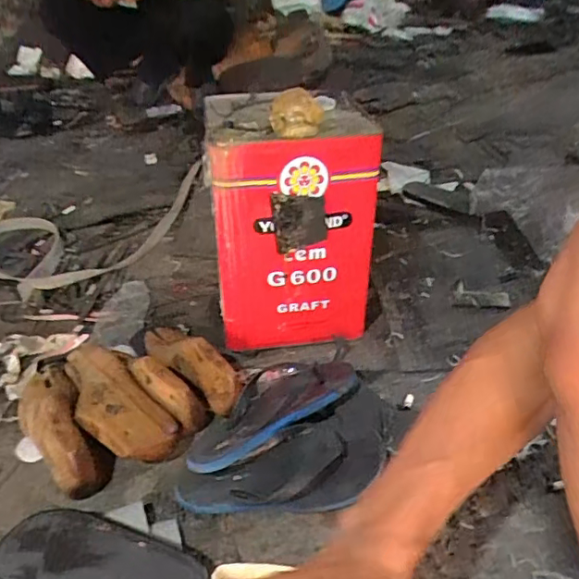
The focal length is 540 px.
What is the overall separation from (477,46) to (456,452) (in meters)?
1.95

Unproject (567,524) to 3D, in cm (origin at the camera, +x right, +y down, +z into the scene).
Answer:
(31.2, 26.4, 60.0)

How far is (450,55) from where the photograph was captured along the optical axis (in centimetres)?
185.8

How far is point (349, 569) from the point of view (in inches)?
11.91

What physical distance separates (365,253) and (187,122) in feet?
3.89

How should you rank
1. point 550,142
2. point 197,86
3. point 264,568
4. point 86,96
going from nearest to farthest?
point 264,568, point 550,142, point 197,86, point 86,96

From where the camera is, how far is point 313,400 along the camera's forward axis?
70.8cm

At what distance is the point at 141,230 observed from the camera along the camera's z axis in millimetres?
1231

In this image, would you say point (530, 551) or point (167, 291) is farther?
point (167, 291)

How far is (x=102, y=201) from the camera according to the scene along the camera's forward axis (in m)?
1.29

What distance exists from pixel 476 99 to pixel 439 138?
0.28 meters

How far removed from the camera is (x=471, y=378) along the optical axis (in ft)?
1.34

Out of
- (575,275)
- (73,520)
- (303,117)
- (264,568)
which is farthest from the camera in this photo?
(303,117)

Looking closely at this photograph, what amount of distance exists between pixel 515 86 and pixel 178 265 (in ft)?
4.03

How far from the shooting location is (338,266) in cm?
80.1

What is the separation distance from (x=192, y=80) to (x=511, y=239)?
3.909 feet

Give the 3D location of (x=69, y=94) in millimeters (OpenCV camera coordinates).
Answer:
(-836, -741, 2036)

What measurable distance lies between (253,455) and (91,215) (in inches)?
31.15

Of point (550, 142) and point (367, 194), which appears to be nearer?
point (367, 194)

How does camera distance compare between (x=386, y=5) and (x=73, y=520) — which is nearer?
(x=73, y=520)

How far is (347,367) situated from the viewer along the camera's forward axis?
31.58 inches

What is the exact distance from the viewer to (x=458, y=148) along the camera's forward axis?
4.430ft

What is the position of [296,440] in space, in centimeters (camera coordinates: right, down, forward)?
(0.9, 19.6, 69.3)
